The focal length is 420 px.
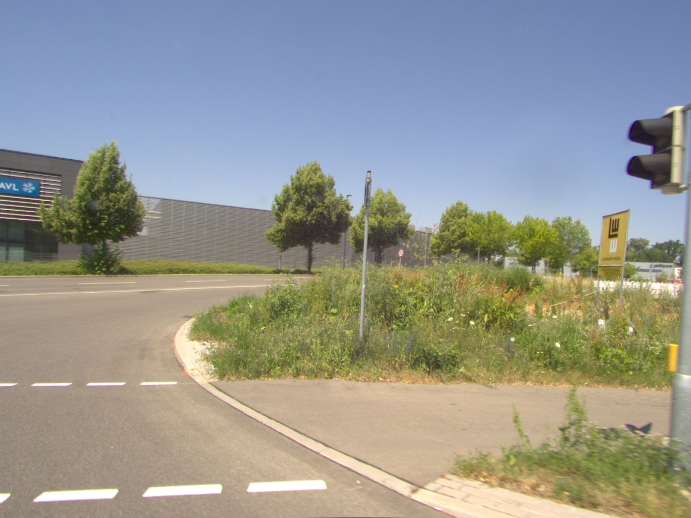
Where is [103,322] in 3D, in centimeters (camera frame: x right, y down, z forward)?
(-685, 172, 1218)

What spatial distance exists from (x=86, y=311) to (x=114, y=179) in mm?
18111

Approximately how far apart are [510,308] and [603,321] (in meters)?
3.47

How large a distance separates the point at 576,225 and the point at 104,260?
68297mm

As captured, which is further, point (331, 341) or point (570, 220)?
point (570, 220)

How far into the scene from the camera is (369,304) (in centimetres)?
898

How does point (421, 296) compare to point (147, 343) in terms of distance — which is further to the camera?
point (421, 296)

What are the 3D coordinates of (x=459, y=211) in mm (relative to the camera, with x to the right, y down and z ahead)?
(15899, -6380, 58627)

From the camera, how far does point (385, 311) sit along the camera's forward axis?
902 cm

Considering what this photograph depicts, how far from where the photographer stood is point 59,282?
74.5ft

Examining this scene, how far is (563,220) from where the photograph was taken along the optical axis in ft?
231

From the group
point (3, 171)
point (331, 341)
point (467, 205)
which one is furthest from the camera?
point (467, 205)

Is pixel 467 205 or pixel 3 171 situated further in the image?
pixel 467 205

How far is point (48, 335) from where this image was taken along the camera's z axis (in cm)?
976

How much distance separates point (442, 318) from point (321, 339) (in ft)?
10.2

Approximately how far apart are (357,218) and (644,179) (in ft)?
145

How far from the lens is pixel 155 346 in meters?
8.86

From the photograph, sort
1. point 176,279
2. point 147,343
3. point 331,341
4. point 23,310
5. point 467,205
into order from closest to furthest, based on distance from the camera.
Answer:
point 331,341 < point 147,343 < point 23,310 < point 176,279 < point 467,205

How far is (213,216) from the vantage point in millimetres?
52074

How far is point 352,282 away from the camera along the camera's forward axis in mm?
13842

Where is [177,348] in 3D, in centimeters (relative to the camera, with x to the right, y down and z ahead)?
(-324, 166, 825)

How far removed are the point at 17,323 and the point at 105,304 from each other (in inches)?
202

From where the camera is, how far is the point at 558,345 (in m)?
7.15
